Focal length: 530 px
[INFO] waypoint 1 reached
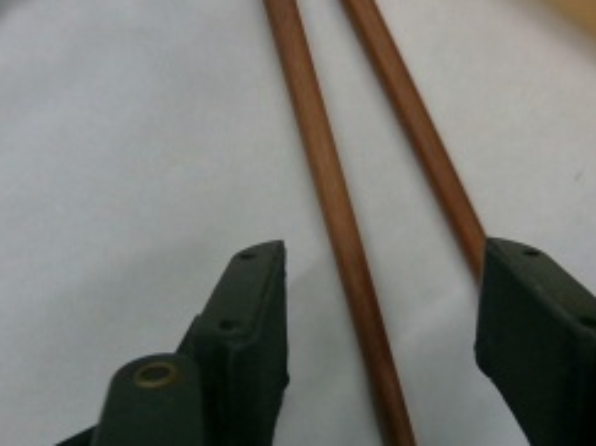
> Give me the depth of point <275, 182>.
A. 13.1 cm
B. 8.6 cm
A.
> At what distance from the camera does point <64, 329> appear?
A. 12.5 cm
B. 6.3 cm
A.
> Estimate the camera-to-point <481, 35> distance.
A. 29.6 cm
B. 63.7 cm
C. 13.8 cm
C.
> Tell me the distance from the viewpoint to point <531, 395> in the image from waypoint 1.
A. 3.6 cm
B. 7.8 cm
B.
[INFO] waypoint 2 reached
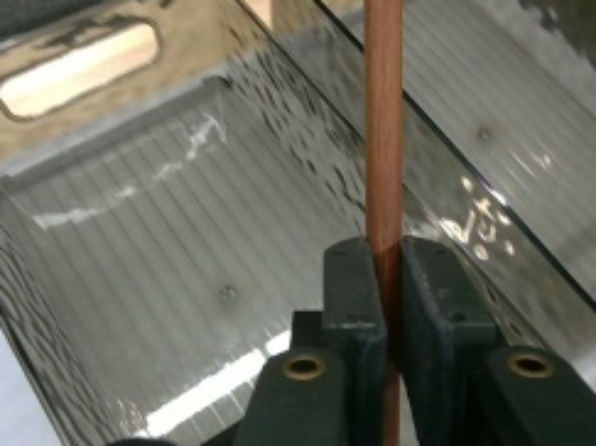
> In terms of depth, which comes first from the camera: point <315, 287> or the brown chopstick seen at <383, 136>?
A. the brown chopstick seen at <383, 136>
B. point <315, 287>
A.
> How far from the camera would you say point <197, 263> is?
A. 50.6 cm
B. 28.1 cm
B.
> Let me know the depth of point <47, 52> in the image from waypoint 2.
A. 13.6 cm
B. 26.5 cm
B.
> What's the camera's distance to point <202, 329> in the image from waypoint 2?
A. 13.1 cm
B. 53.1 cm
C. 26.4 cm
C.
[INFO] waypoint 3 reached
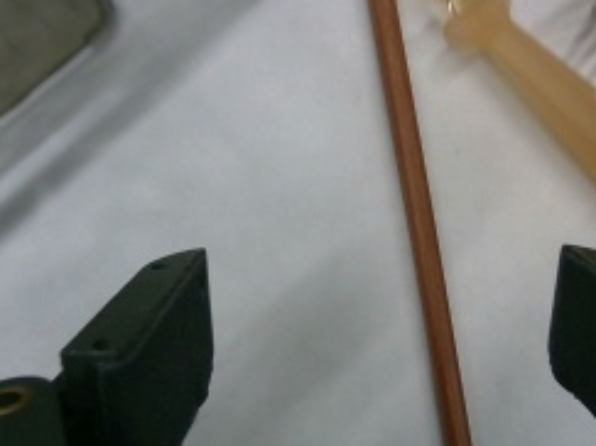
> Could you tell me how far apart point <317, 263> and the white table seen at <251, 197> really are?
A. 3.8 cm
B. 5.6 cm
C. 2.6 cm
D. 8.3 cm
C.
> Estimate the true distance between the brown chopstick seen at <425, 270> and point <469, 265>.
1.3 cm
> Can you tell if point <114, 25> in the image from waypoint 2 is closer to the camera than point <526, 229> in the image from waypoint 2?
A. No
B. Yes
A.
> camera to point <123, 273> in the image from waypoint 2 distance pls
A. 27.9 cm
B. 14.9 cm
A.
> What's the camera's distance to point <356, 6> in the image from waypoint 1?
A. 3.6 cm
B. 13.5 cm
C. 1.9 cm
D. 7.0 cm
B.
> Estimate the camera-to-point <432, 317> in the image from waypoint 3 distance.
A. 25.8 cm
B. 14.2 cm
B.
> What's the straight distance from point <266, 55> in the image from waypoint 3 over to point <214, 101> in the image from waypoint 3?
2.1 cm
